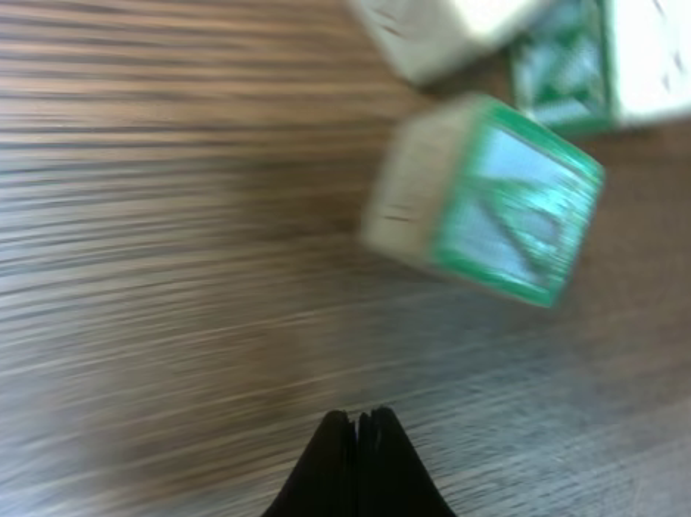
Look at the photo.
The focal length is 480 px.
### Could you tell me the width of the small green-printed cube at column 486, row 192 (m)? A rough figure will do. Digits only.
0.03

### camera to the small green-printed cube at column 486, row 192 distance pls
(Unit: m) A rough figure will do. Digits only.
0.08

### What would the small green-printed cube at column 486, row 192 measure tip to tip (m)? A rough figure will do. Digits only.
0.04

